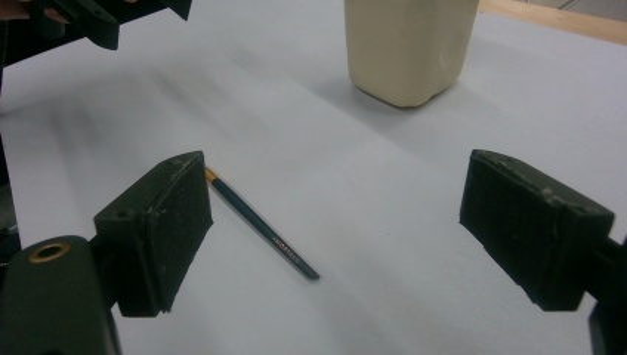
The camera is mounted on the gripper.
viewer distance to the surface at <534, 191>: 7 cm
depth of the surface at <295, 166>: 24 cm
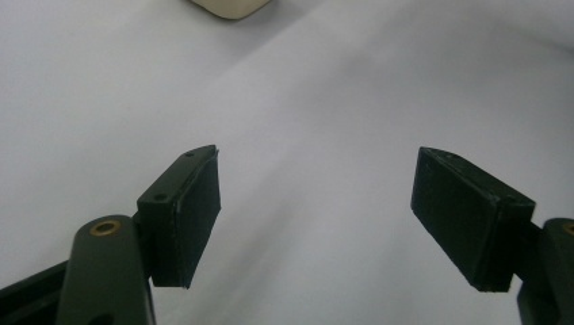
viewer distance to the surface at <88, 96>: 19 cm
depth of the surface at <433, 25>: 29 cm
